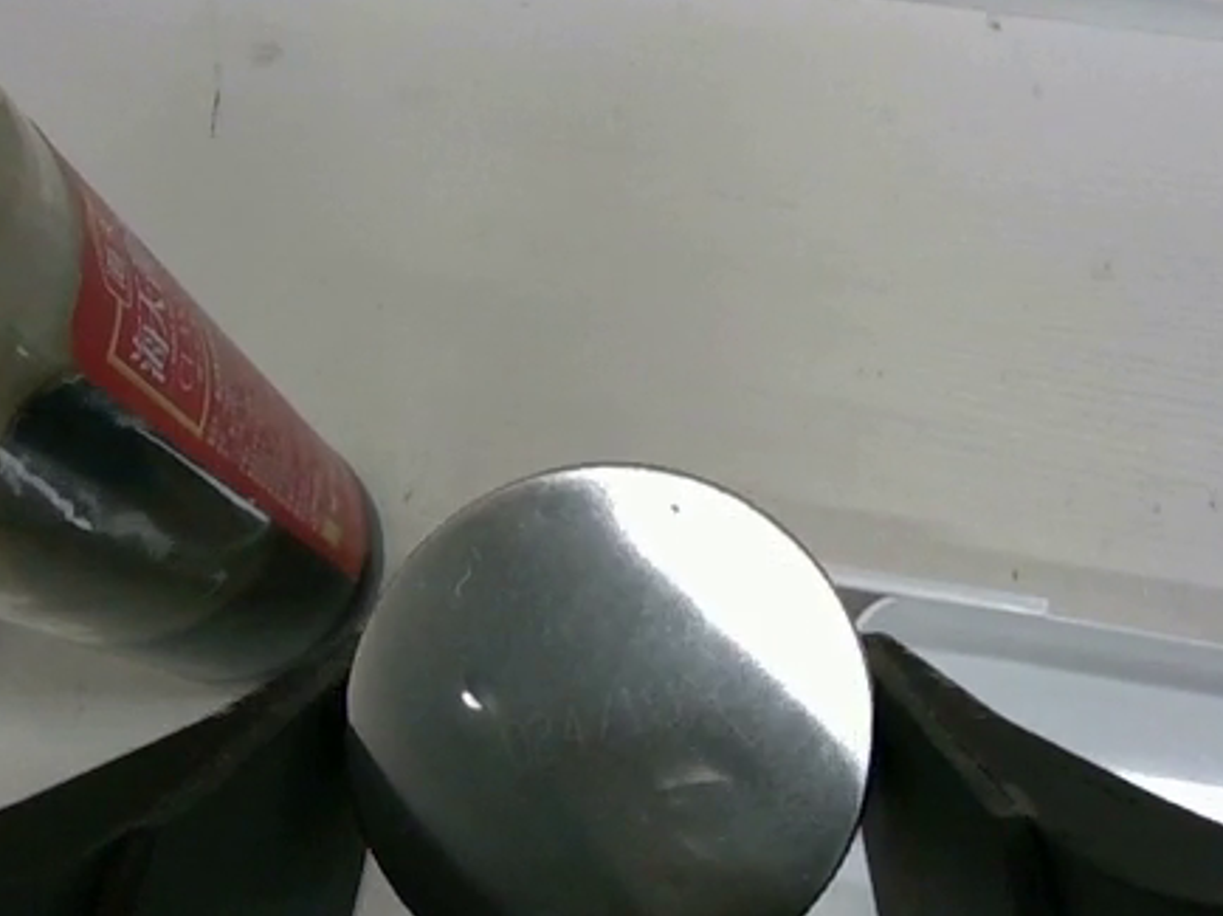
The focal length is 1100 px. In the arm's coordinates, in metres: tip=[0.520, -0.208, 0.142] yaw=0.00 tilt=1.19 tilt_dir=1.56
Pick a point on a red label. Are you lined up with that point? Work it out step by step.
Red label: at (147, 345)
Where the gripper would land, going straight down: (615, 659)
Gap right in the picture ~ -0.065 m
Gap up in the picture ~ 0.043 m
Picture right, in the arm's axes = (cos(yaw), sin(yaw)) = (cos(0.00), sin(0.00)) = (1.000, 0.000)
Picture up, in the arm's axes = (-sin(yaw), cos(yaw)) = (0.000, 1.000)
Move = gap right * picture right + gap up * picture up = -0.065 * (1.000, 0.000) + 0.043 * (0.000, 1.000) = (-0.065, 0.043) m
Goal = tip + move = (0.520, -0.208) + (-0.065, 0.043) = (0.455, -0.165) m
Distance to move = sqrt((-0.065)**2 + 0.043**2) = 0.078 m
Lined up (within 0.02 m)? 0.078 >= 0.02, so no
